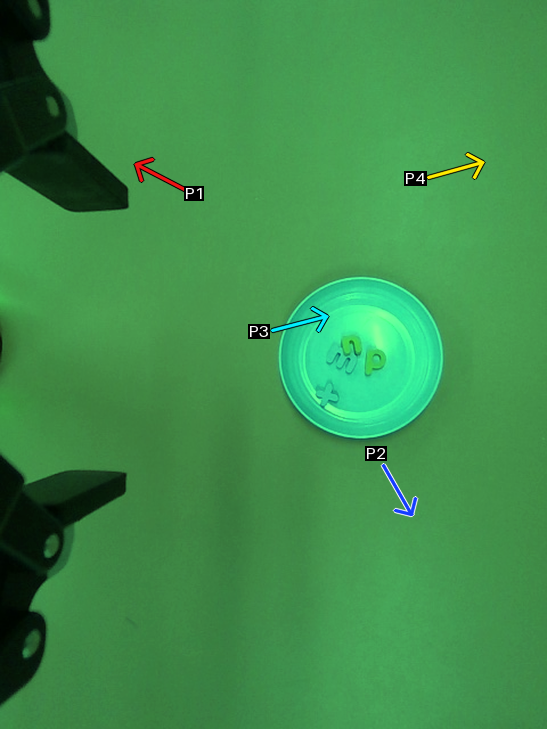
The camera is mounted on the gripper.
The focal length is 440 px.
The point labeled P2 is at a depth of 21.6 inches.
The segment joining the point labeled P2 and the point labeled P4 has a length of 17.6 inches.
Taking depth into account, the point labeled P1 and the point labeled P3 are 14.3 inches apart.
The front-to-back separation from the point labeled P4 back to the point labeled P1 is 3.9 inches.
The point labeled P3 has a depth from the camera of 22.5 inches.
